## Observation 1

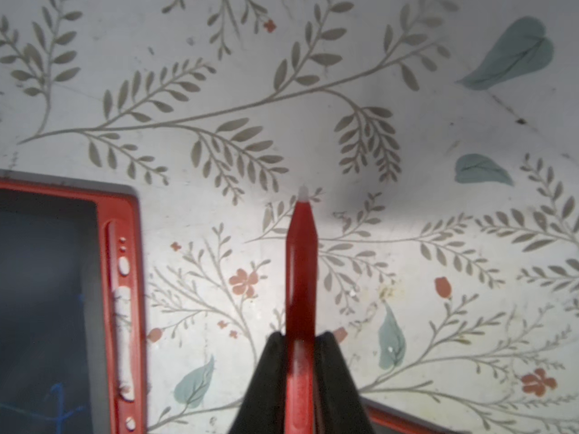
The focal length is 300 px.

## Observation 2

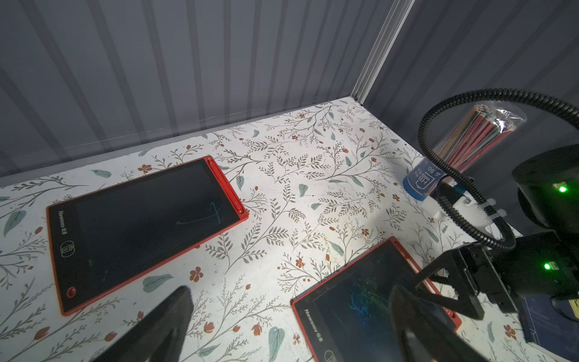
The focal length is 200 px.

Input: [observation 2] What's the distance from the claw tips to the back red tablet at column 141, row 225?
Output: I'd put it at 27.8 cm.
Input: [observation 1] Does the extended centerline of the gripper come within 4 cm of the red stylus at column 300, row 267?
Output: yep
